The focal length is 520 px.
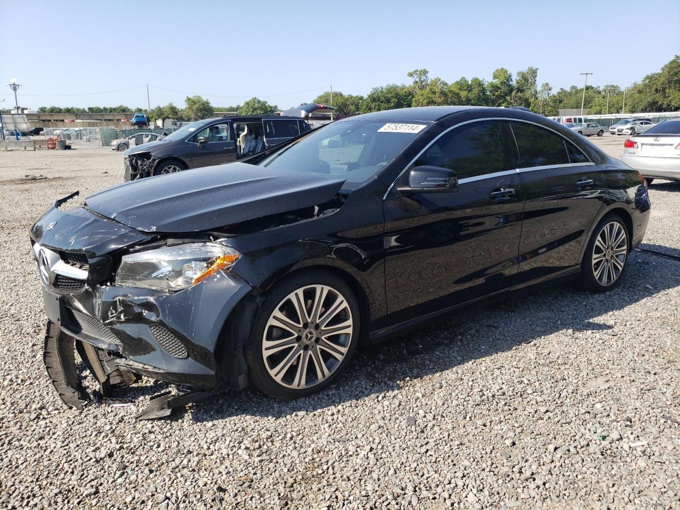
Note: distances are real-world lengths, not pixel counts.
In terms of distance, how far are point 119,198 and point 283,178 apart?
41.3 inches

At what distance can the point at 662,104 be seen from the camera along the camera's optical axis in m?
76.4

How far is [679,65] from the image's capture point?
7312 centimetres

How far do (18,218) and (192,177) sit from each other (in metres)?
7.23

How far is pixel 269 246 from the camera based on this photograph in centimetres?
279

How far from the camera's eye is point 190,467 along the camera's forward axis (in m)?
2.51

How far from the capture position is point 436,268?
11.6ft

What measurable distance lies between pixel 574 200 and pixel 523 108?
0.95m

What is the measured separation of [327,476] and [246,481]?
1.25 feet

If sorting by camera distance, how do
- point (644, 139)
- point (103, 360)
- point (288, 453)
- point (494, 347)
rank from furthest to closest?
point (644, 139)
point (494, 347)
point (103, 360)
point (288, 453)

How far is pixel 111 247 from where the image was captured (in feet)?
9.03

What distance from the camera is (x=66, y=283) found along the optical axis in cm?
293

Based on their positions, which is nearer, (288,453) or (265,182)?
(288,453)

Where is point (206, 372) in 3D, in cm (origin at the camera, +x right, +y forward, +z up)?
(-70, 271, -62)

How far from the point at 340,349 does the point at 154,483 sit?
1.25 metres

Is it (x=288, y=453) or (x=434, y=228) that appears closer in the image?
(x=288, y=453)

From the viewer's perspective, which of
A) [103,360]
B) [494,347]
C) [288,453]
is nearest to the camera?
[288,453]

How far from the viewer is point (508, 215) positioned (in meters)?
3.91

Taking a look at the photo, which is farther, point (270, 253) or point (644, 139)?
point (644, 139)

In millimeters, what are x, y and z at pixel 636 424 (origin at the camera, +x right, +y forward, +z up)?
(1640, 2859, -937)

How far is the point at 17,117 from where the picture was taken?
4809cm

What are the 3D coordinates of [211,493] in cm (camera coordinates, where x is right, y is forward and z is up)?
(-58, 234, -108)

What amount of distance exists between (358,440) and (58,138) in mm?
44417
